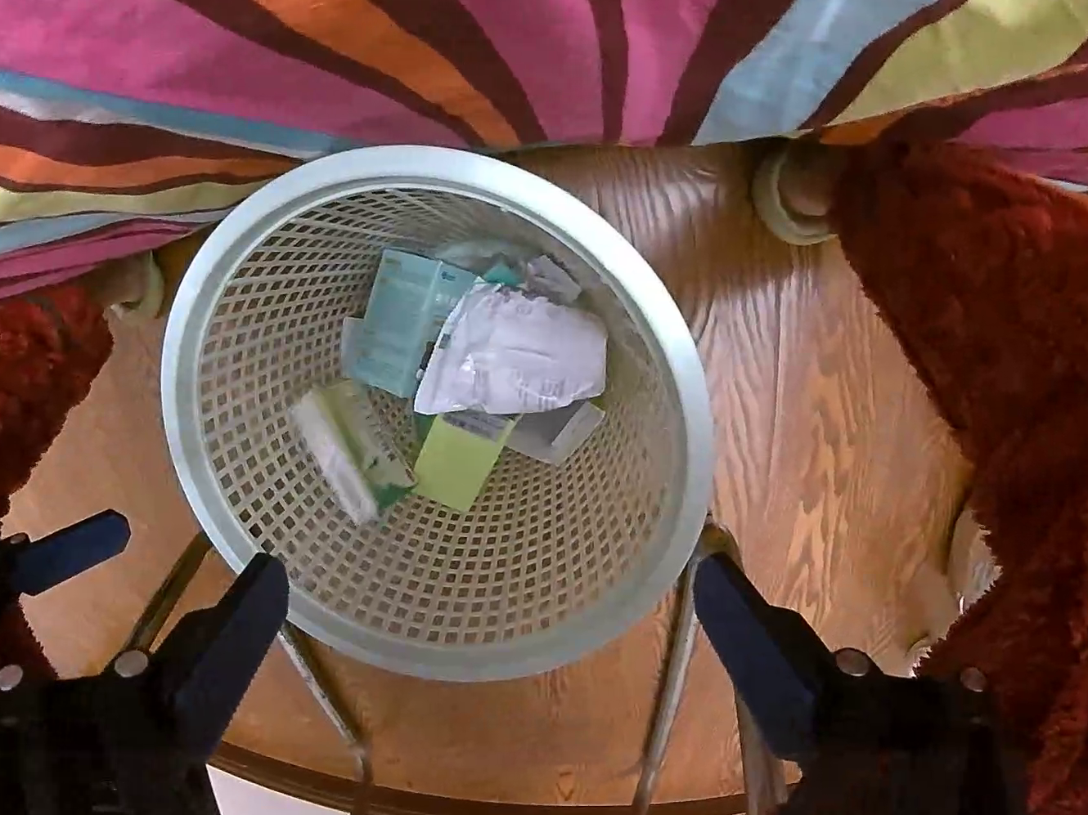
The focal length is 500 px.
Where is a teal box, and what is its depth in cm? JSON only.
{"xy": [402, 315], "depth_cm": 28.8}
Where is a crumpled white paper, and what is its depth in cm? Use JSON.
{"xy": [517, 356], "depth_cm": 27.3}
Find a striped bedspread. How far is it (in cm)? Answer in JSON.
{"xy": [402, 4], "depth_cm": 6.7}
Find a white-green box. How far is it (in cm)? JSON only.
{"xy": [345, 454], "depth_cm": 29.3}
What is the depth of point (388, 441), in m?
0.328
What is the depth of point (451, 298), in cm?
29.4
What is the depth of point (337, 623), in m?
0.248
